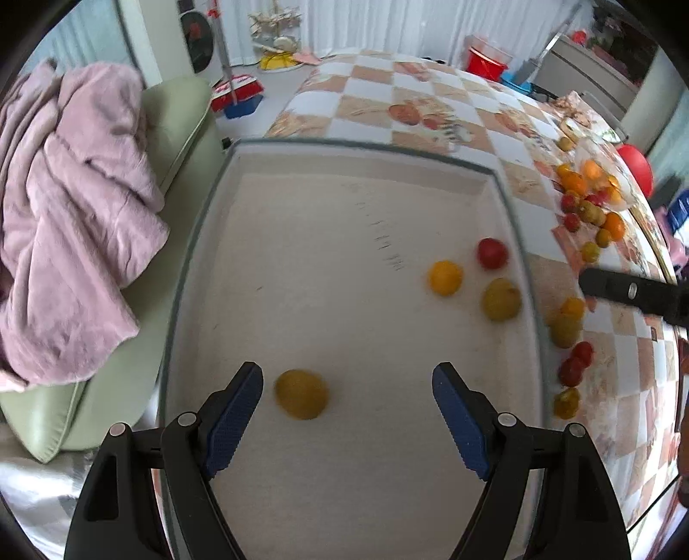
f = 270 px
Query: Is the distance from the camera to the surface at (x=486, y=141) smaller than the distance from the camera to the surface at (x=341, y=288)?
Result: no
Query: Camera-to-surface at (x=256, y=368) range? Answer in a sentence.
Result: I'd estimate 10.3 centimetres.
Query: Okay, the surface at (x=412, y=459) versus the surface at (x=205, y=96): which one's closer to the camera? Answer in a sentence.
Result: Pretty sure it's the surface at (x=412, y=459).
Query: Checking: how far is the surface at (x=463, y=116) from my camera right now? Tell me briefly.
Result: Around 26.8 centimetres.
